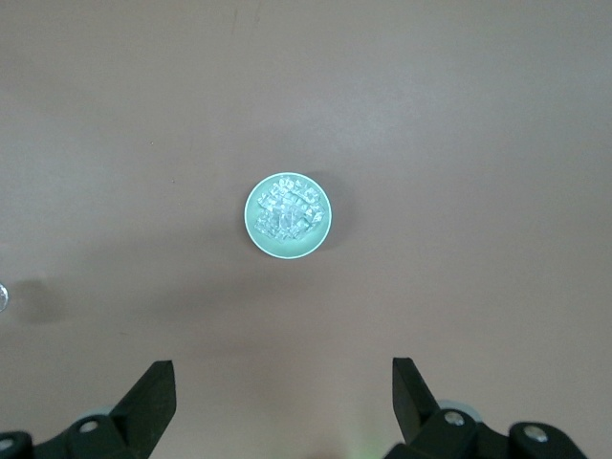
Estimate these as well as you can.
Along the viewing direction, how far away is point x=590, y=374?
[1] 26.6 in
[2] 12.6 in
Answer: 1
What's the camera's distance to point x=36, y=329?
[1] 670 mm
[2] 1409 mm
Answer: 1
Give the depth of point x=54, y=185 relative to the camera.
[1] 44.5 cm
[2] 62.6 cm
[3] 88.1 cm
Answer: 2
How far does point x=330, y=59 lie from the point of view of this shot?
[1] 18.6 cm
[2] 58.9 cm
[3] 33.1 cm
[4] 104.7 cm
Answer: 2
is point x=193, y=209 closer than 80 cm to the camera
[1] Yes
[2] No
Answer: 1
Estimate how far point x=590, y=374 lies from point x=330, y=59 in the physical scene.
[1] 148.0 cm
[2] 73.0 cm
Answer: 2
